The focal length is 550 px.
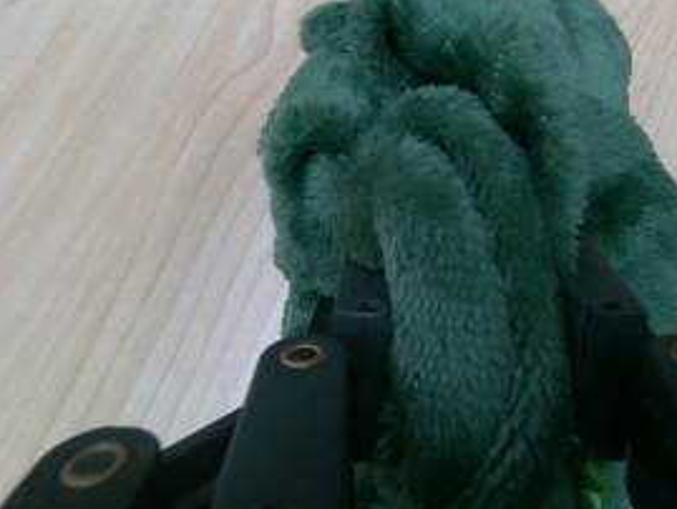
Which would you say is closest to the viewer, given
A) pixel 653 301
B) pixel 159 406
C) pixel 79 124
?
pixel 653 301

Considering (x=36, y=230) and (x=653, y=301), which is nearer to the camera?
(x=653, y=301)

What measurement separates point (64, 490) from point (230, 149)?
17.0cm

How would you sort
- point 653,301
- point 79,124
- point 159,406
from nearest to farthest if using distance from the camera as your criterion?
1. point 653,301
2. point 159,406
3. point 79,124

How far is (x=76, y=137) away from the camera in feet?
0.745

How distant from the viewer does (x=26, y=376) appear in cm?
21.7

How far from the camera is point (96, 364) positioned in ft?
0.700

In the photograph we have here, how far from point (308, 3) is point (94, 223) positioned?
11.9 centimetres

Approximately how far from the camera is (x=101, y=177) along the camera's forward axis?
223 mm

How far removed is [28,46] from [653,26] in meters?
0.249

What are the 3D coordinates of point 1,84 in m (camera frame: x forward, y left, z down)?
(0.236, 0.135, -0.069)

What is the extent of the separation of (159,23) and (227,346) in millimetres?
132

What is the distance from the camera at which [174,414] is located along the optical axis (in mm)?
206

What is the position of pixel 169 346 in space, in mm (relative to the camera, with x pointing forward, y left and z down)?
(209, 60, 33)

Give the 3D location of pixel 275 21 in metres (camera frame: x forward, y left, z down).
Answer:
(0.219, 0.024, -0.093)

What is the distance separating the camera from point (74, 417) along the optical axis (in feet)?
0.696

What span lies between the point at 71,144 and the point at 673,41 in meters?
0.237

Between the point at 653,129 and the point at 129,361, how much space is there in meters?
0.211

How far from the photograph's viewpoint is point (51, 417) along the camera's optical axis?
0.214 m

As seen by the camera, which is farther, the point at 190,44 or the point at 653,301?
the point at 190,44

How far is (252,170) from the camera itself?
213 millimetres

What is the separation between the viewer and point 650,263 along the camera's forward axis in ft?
0.333
